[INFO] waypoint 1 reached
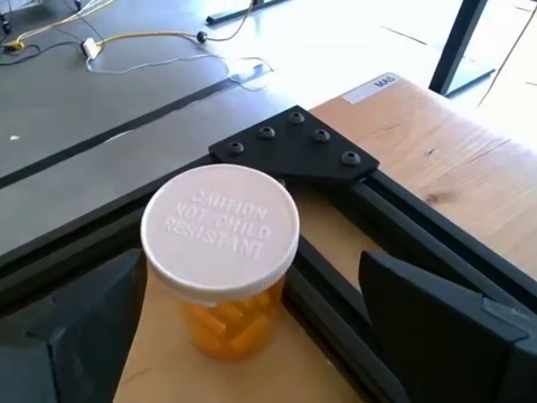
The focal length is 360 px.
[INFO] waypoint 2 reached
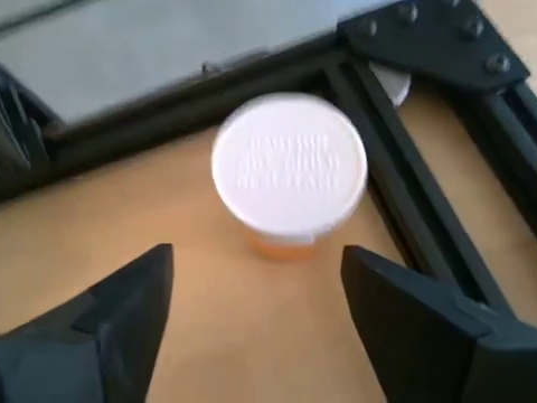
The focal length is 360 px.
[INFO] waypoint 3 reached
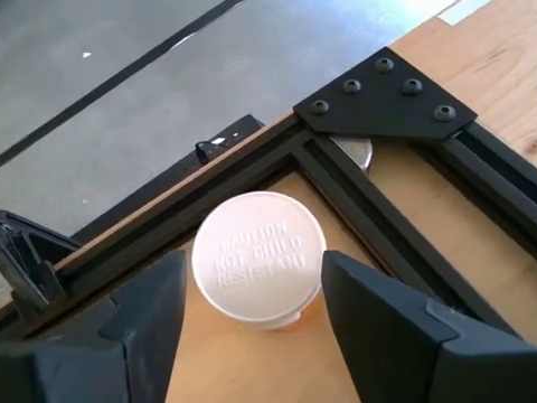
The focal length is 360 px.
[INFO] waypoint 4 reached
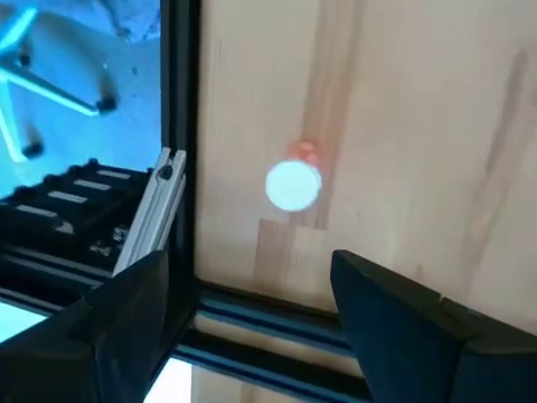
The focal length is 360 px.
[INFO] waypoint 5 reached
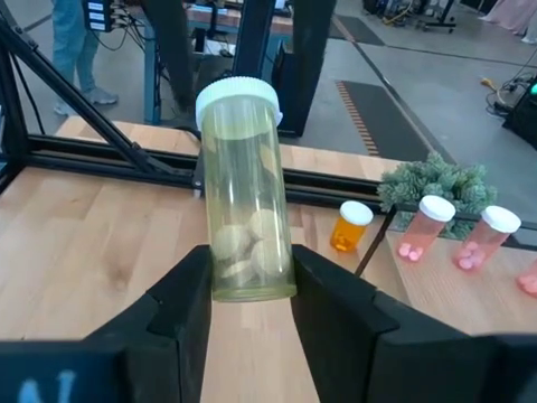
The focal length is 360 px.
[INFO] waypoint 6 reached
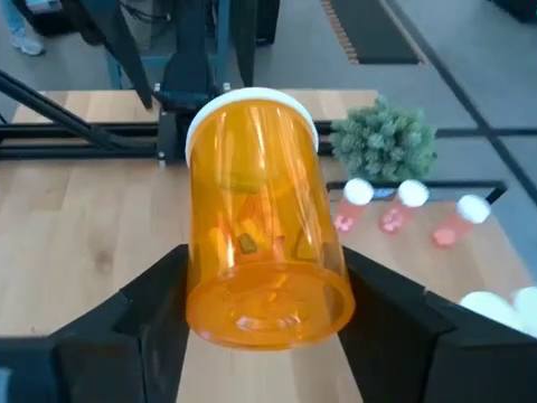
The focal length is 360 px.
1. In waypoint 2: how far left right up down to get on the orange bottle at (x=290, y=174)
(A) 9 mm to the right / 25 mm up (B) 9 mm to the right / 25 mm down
A
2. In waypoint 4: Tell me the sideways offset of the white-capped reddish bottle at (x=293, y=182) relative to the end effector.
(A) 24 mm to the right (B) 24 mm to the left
A
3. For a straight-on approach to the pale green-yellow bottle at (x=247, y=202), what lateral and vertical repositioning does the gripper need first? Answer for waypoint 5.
4 mm to the left / 20 mm up
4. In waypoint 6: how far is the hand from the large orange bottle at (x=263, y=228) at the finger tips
26 mm
